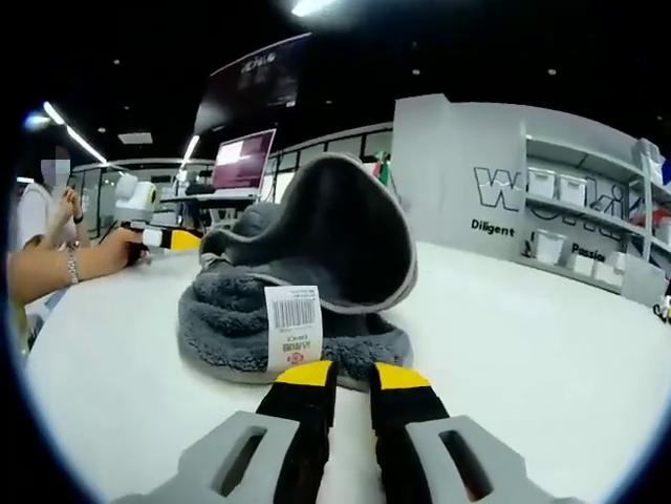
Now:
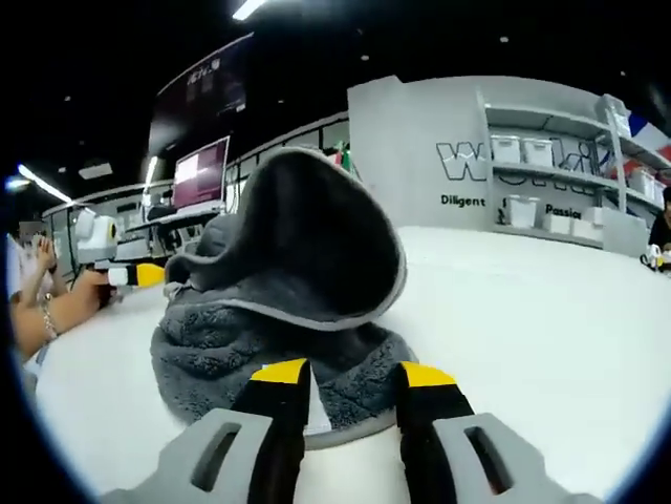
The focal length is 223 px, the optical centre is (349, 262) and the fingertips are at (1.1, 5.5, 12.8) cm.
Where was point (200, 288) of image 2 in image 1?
[233, 262]
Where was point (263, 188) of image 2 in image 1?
[306, 185]
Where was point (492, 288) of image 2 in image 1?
[500, 308]
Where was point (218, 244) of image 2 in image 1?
[255, 226]
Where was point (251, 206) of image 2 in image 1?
[293, 199]
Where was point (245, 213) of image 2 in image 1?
[287, 204]
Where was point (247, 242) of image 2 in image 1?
[284, 229]
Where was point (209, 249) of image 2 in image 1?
[245, 230]
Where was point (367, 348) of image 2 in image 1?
[370, 335]
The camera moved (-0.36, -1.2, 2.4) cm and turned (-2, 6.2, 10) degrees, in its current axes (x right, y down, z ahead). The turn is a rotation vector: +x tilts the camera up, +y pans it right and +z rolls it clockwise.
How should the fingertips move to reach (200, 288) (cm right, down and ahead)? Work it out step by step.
In image 1: (233, 262)
Lens distortion: too large to triangulate
Estimated depth: about 16.9 cm
Right of the camera: about -13.6 cm
Down from the camera: about 2.3 cm
From the fingertips = (right, down, depth) - fingertips = (-13.6, 2.3, 16.9) - (1.1, 5.5, 12.8) = (-14.7, -3.2, 4.1) cm
Between the fingers? no
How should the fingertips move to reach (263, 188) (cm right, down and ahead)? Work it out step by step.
In image 1: (306, 185)
Lens distortion: small
Corrected for the turn = (306, 185) rotated by (2, -6.2, -10) degrees = (266, 185)
Disparity in x = 266 - 263 = 3 px, too small to triangulate
Estimated depth: about 14.3 cm
Right of the camera: about -6.1 cm
Down from the camera: about -5.3 cm
From the fingertips = (right, down, depth) - fingertips = (-6.1, -5.3, 14.3) - (1.1, 5.5, 12.8) = (-7.2, -10.8, 1.5) cm
Between the fingers? no
